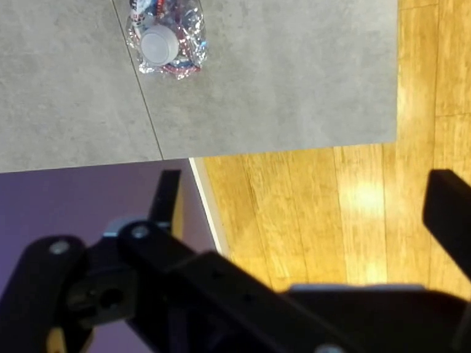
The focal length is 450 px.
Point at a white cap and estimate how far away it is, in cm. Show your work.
Position in the image: (160, 40)
Edges: (150, 27), (168, 62)
Size in the image = sqrt((168 - 150)**2 + (62 - 27)**2) = 39 px
Real size ~ 2.9 cm
Distance from the camera = focal length * real size / size in the image = 450 * 2.9 / 39 = 33.5 cm
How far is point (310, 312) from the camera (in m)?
0.079
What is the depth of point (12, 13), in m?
0.392
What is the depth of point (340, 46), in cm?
37.2
